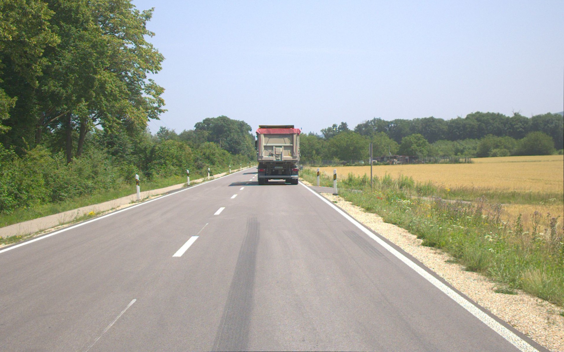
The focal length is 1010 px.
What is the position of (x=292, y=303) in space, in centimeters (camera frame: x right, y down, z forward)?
(13, 138, 1066)

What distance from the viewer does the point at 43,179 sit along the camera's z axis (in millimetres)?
36736

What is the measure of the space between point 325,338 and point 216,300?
2535mm

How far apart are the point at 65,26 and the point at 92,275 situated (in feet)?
133

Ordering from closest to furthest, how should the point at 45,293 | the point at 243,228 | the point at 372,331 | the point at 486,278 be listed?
the point at 372,331 < the point at 45,293 < the point at 486,278 < the point at 243,228

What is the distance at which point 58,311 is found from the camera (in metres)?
10.4

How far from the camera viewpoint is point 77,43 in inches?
2079

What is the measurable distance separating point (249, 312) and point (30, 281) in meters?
4.36

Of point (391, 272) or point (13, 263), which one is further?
point (13, 263)

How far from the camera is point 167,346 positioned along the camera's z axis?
8.20m

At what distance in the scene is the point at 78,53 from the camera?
54842 millimetres

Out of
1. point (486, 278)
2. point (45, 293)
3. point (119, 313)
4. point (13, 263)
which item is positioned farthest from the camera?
point (13, 263)

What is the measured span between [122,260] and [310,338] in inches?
290

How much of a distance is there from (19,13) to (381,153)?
1712 cm

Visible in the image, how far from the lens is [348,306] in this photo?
1031 cm

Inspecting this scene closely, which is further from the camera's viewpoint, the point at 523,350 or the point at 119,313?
the point at 119,313

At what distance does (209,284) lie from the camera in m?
12.2

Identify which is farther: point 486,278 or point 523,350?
point 486,278

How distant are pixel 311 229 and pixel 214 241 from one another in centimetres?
367

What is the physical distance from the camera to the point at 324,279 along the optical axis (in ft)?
41.8

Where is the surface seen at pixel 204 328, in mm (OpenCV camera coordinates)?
(-687, 1406, 9110)

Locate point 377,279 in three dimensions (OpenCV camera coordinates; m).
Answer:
(1.24, 1.37, 12.86)

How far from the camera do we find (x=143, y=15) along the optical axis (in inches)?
3063
